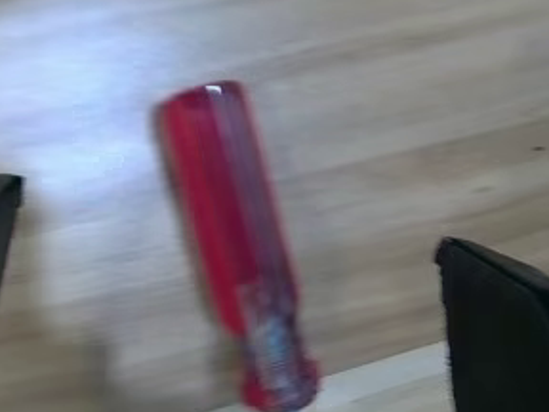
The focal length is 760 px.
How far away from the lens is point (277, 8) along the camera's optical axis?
0.669ft

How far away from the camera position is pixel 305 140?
0.205m

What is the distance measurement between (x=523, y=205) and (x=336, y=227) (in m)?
0.057

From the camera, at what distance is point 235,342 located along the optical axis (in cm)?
19.9

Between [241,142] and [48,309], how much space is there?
0.064 m

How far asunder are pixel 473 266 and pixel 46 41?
0.402 feet

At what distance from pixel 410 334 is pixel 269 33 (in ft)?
0.299

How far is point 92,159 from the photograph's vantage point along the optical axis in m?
0.189

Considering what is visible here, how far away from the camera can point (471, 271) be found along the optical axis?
119 millimetres

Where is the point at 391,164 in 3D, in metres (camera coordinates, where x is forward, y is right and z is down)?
(0.212, 0.031, -0.011)

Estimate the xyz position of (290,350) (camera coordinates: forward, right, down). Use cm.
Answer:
(19.4, 0.3, 3.7)

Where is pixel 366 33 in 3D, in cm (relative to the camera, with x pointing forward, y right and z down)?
(21.1, 2.5, -4.8)

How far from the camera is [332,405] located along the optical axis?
0.206 metres

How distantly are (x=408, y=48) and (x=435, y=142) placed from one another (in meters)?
0.027

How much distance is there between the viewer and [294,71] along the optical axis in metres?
0.205

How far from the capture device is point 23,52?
0.606 feet

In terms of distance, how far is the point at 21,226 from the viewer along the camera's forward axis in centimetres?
18.4

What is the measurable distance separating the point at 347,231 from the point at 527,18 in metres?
0.083
